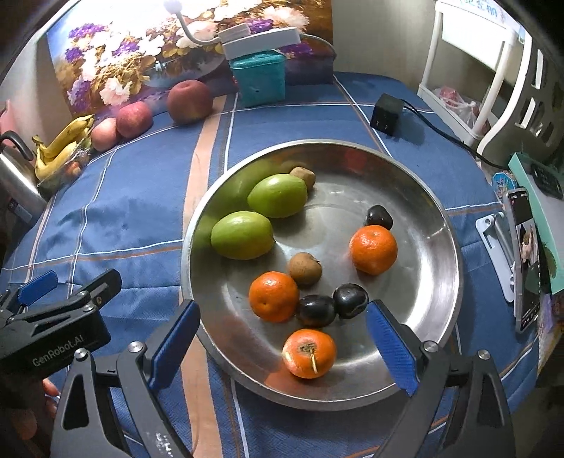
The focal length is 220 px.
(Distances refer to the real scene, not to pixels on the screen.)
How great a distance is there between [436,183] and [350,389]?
0.818 ft

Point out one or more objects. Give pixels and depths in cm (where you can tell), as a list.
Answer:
- white stand [491, 249]
- round steel tray [437, 211]: 16.4 cm
- stemmed tangerine [308, 353]: 12.4 cm
- black power adapter [385, 115]: 23.5 cm

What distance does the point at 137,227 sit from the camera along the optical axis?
214 mm

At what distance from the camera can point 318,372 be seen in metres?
0.12

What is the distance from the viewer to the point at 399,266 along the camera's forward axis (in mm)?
175

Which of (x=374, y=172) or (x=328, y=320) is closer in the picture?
(x=328, y=320)

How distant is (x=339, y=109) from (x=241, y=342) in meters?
0.34

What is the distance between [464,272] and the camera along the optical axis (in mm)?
165

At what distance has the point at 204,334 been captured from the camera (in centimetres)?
13.3

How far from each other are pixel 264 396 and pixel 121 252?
21.5 centimetres

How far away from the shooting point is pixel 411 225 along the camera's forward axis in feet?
0.61

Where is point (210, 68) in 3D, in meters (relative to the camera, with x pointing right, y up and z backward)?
(-0.131, 0.323, -0.288)

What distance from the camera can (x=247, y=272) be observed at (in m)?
0.18

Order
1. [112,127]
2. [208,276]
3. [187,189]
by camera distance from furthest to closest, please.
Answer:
[112,127]
[187,189]
[208,276]

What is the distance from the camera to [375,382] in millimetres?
117

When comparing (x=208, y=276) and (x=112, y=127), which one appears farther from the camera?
(x=112, y=127)

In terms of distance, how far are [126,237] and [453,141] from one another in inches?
20.15

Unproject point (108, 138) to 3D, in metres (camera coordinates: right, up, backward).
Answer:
(-0.342, 0.206, -0.289)
